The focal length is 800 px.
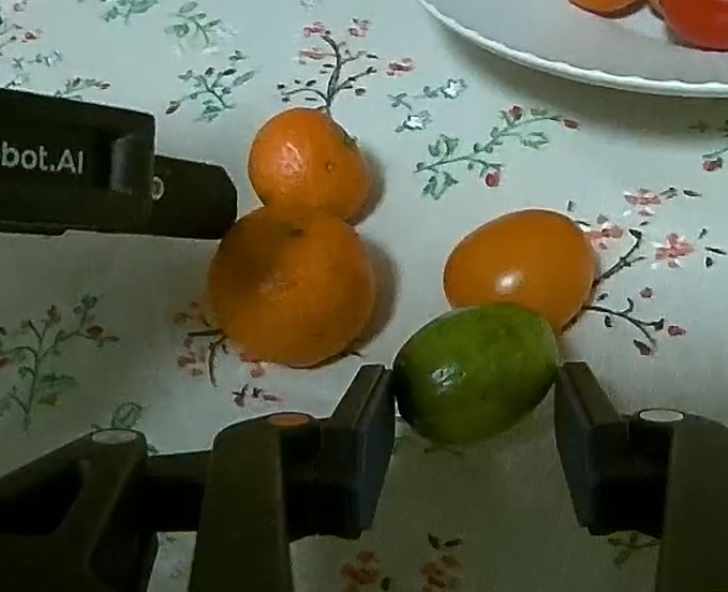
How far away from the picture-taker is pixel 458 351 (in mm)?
142

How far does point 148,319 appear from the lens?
230 mm

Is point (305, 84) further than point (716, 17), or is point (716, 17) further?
point (305, 84)

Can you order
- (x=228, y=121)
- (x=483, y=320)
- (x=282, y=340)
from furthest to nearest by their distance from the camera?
(x=228, y=121), (x=282, y=340), (x=483, y=320)

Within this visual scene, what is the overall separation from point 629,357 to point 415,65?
148 mm

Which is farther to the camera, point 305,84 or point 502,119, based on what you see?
point 305,84

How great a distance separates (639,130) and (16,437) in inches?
8.25

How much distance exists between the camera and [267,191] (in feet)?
0.750

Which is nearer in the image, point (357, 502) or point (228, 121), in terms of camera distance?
point (357, 502)

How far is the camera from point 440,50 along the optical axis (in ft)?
0.936

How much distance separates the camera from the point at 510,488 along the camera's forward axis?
173 mm

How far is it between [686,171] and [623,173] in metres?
0.019

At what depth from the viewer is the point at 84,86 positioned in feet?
1.077

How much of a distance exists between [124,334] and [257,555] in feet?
0.554

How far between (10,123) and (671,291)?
0.517 feet

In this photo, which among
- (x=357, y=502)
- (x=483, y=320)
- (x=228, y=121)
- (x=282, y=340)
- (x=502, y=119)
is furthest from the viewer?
(x=228, y=121)

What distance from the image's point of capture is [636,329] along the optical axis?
0.190 m

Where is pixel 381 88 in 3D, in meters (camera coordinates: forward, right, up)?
(0.282, 0.005, 0.074)

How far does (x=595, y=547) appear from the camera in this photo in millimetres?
158

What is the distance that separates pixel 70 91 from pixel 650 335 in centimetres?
26.4

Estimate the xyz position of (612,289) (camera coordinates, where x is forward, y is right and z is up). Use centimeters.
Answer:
(20.0, 6.4, 0.1)

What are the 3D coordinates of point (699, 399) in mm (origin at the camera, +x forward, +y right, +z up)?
(172, 76, -25)

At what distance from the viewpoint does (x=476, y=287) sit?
19.0cm
